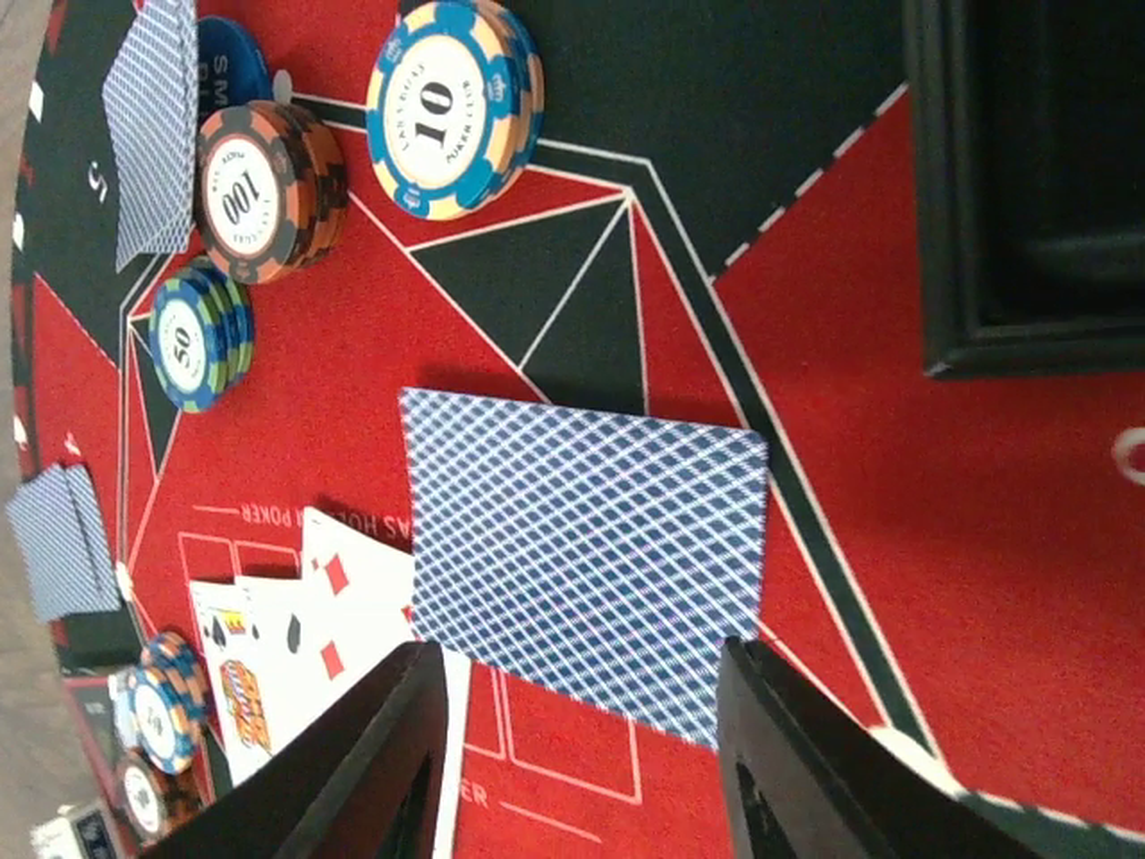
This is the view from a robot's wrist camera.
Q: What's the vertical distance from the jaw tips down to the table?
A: about 4.1 cm
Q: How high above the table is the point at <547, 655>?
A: about 0.0 cm
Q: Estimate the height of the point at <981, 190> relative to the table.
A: about 3.2 cm
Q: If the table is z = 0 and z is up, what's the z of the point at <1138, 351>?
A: about 3.2 cm
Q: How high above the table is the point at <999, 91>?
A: about 2.7 cm
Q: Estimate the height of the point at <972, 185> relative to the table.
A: about 3.2 cm
